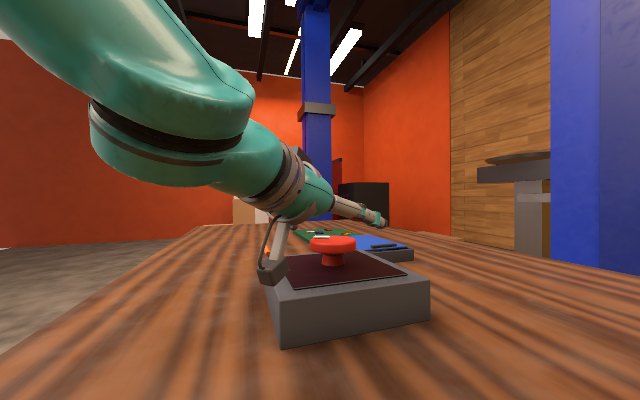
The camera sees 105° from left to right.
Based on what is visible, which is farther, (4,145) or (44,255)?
(4,145)

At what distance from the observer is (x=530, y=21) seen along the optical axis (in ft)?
10.866

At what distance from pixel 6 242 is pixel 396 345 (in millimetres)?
8400

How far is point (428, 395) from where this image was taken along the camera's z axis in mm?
184

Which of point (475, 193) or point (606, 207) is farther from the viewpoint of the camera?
point (475, 193)

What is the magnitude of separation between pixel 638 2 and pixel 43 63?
1.103 metres

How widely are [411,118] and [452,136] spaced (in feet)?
4.272

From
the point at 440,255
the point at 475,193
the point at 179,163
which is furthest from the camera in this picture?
the point at 475,193

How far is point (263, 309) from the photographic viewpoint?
329 mm

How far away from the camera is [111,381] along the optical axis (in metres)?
0.203

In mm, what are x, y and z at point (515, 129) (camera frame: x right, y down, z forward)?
(2786, -1005, 3516)

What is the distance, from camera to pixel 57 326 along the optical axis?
0.292m

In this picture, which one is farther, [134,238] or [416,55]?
[134,238]

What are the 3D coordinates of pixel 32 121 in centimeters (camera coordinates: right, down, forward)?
(-622.1, -169.9, 533.9)

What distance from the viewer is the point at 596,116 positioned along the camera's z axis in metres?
0.684

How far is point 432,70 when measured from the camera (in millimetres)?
4975

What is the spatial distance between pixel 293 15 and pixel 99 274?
5.429m

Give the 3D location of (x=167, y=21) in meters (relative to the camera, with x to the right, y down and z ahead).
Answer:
(-0.070, -0.082, 0.114)

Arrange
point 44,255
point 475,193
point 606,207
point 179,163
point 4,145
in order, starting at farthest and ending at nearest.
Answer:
point 4,145, point 44,255, point 475,193, point 606,207, point 179,163

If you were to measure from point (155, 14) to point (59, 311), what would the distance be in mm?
3276

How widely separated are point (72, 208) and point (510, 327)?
7.843 metres

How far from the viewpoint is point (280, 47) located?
5860 mm

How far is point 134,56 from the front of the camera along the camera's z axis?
0.338ft
